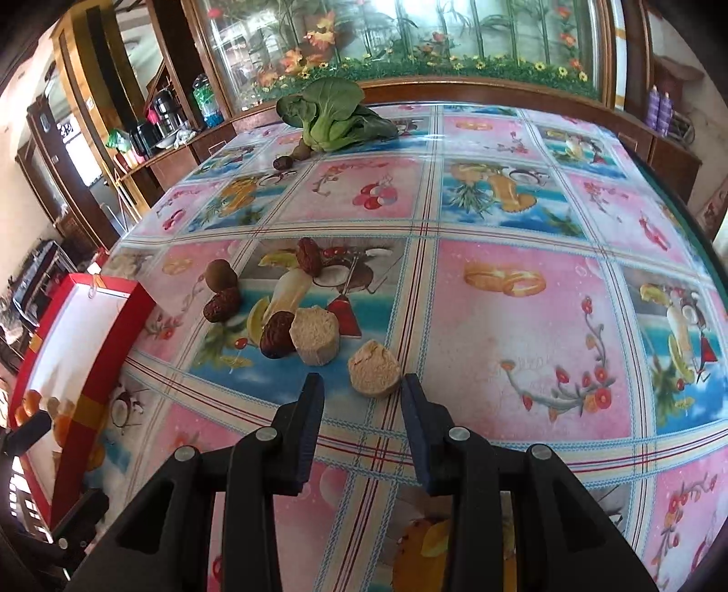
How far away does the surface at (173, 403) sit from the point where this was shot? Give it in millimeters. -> The surface at (173, 403) sits about 139 mm away.
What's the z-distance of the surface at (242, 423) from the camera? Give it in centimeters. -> 13 cm from the camera.
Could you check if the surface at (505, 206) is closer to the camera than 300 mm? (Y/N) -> Y
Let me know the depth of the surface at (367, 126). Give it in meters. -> It's about 0.27 m away.
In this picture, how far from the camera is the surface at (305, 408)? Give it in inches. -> Close to 4 in.
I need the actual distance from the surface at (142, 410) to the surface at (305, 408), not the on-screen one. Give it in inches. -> approx 6 in
